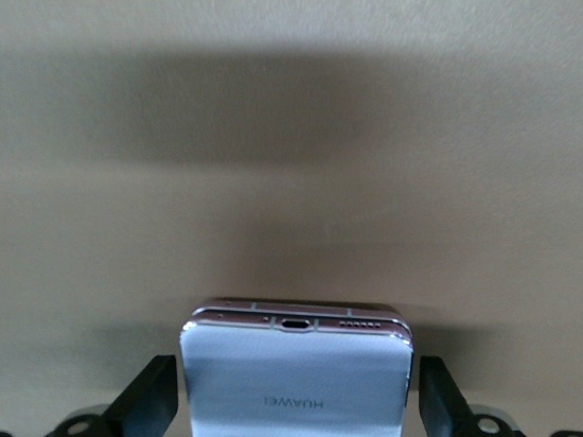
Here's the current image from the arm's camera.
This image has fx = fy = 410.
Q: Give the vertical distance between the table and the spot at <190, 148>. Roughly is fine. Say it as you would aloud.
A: zero millimetres
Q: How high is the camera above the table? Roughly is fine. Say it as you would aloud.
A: one hundred fourteen millimetres
